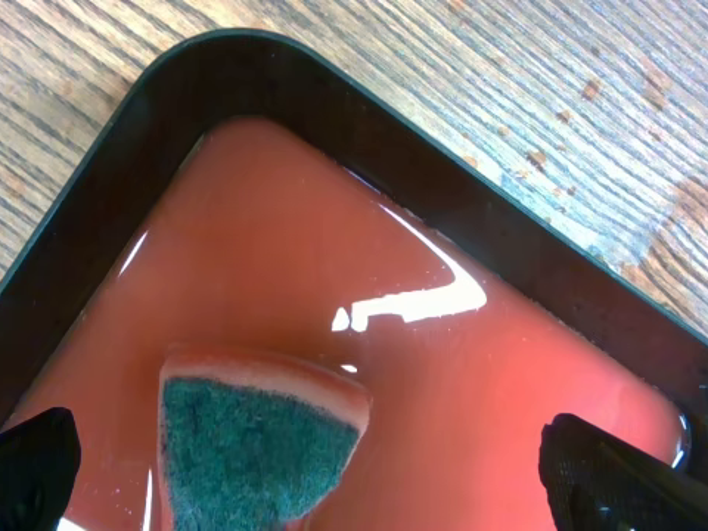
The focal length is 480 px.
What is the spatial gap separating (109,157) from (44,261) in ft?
0.085

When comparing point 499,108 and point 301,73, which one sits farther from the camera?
point 499,108

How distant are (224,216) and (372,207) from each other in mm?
41

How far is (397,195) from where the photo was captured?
133mm

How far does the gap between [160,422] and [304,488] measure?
0.121 ft

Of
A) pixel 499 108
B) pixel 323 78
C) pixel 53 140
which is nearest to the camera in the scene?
pixel 323 78

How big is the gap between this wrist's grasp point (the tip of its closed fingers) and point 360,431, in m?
0.024

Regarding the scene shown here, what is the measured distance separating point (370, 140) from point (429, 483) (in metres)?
0.098

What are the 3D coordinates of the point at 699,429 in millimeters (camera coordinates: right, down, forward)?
(102, 49, 150)

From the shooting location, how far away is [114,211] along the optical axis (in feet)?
0.359

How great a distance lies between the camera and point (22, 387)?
0.386 feet

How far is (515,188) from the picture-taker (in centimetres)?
14.9

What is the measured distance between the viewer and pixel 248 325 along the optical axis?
0.131 metres

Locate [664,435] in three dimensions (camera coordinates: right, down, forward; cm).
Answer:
(9.4, 5.2, 15.3)

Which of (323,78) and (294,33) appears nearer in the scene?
(323,78)

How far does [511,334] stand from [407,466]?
49 millimetres

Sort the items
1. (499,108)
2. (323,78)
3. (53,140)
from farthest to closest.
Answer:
1. (499,108)
2. (53,140)
3. (323,78)

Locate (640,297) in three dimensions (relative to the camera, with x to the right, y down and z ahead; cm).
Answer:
(6.1, 0.7, 10.7)

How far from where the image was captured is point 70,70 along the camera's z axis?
4.97 inches

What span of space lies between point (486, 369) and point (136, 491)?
0.105 meters

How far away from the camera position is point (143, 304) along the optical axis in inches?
4.93

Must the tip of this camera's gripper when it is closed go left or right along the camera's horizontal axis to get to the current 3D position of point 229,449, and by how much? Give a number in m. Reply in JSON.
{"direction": "left", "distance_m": 0.019}

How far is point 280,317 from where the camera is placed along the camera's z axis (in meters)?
0.132

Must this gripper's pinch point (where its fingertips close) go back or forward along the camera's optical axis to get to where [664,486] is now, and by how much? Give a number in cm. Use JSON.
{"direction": "back", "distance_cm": 2.5}

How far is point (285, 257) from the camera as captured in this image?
0.432ft

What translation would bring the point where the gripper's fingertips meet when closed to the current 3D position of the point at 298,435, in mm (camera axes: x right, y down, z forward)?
(-3, 5, 13)

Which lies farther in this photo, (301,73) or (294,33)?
(294,33)
